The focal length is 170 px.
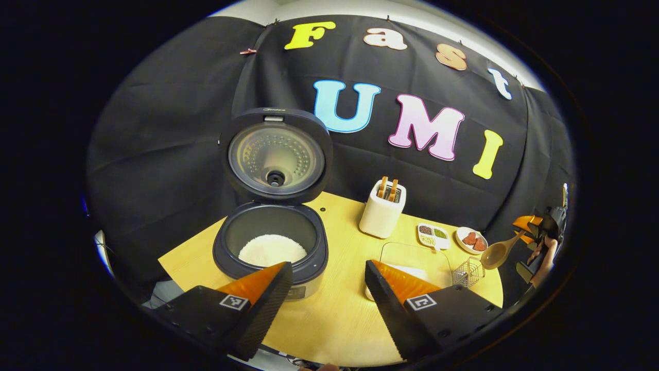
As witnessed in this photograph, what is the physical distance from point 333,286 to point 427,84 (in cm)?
96.8

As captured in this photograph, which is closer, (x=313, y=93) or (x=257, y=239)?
(x=257, y=239)

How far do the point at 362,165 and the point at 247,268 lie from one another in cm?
70.0

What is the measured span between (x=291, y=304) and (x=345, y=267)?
19.1 centimetres

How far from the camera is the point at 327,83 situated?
0.674m

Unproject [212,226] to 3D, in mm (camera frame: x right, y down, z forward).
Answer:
(-407, 150, 454)

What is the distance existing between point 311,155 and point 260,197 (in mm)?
173

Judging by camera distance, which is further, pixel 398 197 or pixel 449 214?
pixel 449 214

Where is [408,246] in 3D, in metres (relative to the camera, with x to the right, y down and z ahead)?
(0.282, 0.233, 0.510)

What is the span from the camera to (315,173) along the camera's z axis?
1.146ft

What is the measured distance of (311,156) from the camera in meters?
0.316

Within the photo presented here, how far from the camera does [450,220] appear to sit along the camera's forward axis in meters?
0.718

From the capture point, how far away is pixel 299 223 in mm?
382

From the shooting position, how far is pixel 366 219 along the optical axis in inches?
21.33

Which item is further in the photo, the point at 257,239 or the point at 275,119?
the point at 257,239

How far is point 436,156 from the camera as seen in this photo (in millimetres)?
650

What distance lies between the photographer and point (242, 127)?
23.7 cm
